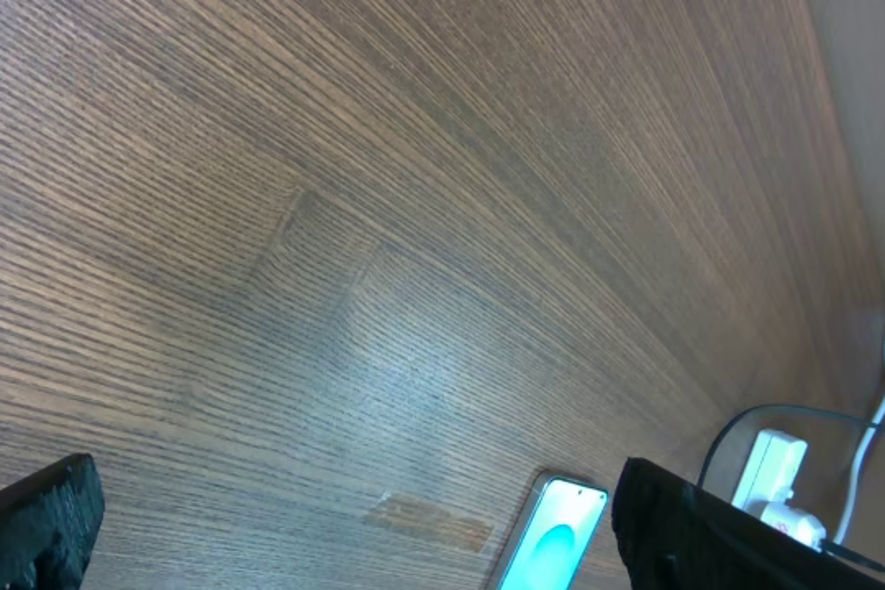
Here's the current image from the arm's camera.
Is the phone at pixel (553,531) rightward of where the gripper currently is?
yes
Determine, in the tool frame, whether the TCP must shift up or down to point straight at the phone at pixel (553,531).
down
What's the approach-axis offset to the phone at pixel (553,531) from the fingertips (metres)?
0.138
